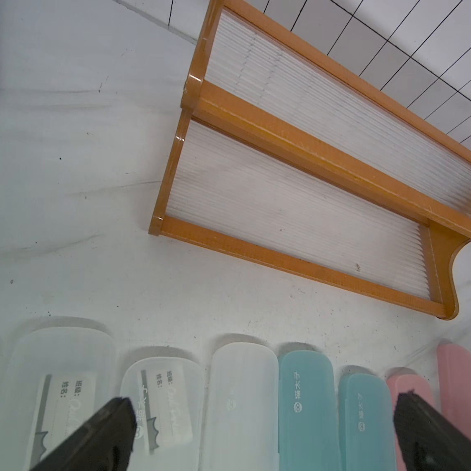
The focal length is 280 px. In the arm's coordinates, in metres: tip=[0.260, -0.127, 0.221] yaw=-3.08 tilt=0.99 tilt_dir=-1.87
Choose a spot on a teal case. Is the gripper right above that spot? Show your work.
Teal case: pixel (310, 463)
Going straight down, the gripper lands at: (152, 391)
Gap right in the picture: about 0.170 m
Gap up in the picture: about -0.066 m
Picture right, in the arm's axes = (cos(yaw), sin(yaw)) = (cos(-3.08), sin(-3.08)) = (-0.998, -0.062)
Picture up, in the arm's axes = (-sin(yaw), cos(yaw)) = (0.062, -0.998)
Move = gap right * picture right + gap up * picture up = 0.170 * (-0.998, -0.062) + (-0.066) * (0.062, -0.998) = (-0.174, 0.055) m
Target = tip + move = (0.260, -0.127) + (-0.174, 0.055) = (0.086, -0.072) m
Length of the move = sqrt((-0.174)^2 + 0.055^2) = 0.182 m
Lined up (within 0.02 m)? 0.182 >= 0.02, so no
